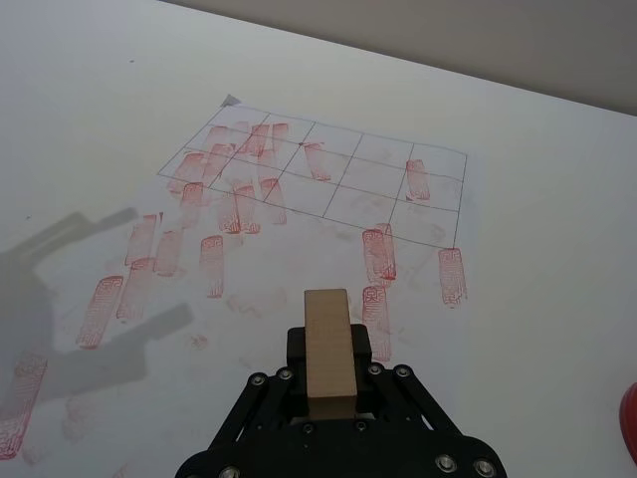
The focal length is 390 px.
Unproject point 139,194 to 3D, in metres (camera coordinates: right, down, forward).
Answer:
(-0.116, -0.029, 0.258)

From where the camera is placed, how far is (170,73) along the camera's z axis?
0.350 meters

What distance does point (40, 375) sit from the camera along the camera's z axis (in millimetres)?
181

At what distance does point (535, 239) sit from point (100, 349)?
25.6cm

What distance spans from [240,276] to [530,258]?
174 mm

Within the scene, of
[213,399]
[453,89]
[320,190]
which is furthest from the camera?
[453,89]

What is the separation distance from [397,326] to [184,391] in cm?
10.9

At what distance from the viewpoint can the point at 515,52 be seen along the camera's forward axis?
1.131ft

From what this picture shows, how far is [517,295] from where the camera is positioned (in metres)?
0.221

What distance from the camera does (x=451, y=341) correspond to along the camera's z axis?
0.202 meters

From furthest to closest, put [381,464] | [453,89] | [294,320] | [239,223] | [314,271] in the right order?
1. [453,89]
2. [239,223]
3. [314,271]
4. [294,320]
5. [381,464]

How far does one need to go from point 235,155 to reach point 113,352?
15.5 centimetres

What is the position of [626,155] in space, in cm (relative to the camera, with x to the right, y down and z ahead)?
(23.3, -6.3, 29.2)

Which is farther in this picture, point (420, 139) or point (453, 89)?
point (453, 89)

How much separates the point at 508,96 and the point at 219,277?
290 millimetres

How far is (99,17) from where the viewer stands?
41.6 centimetres

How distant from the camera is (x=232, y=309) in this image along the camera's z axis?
0.207m

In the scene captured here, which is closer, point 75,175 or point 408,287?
point 408,287

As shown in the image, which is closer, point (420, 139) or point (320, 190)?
point (320, 190)

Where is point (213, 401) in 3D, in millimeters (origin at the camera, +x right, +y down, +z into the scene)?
(-46, 73, 176)

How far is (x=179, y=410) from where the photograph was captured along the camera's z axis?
0.173 m

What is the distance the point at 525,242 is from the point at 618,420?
0.104 metres

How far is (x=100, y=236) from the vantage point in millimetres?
235
